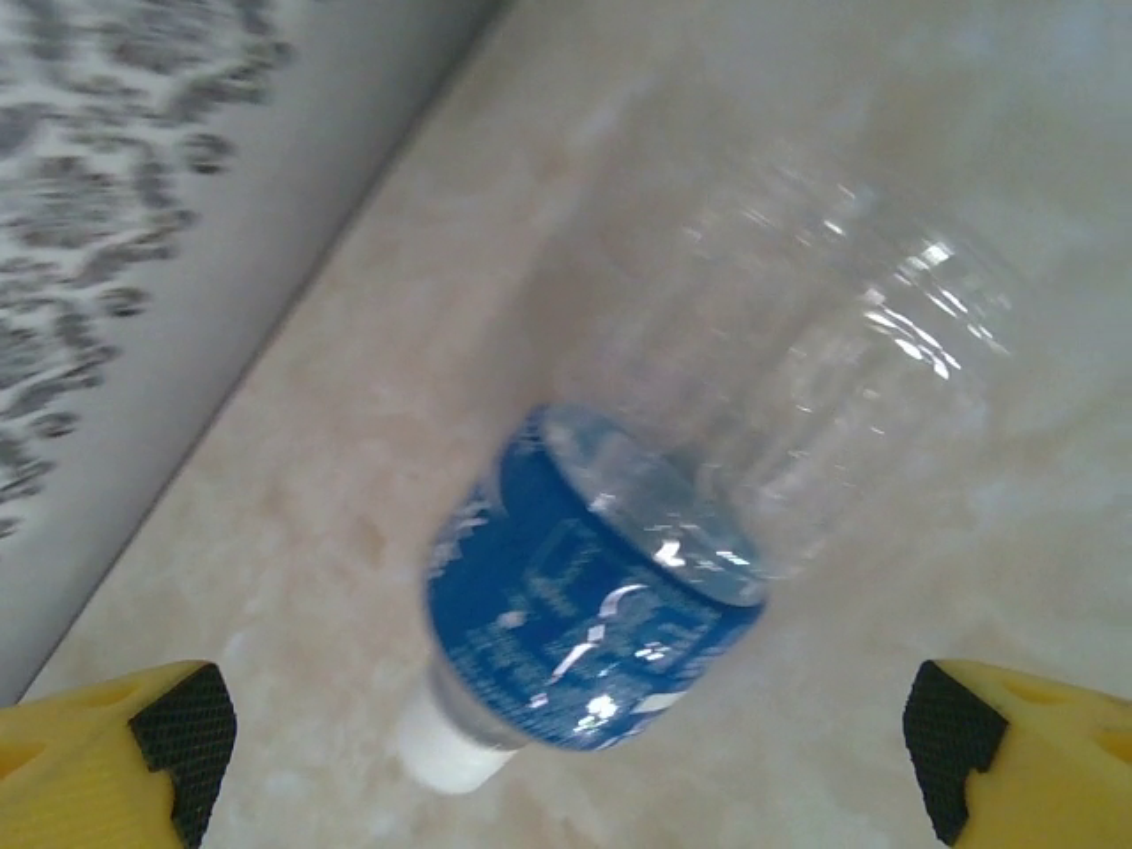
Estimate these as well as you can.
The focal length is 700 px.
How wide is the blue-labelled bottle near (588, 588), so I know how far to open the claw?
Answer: 5.7 cm
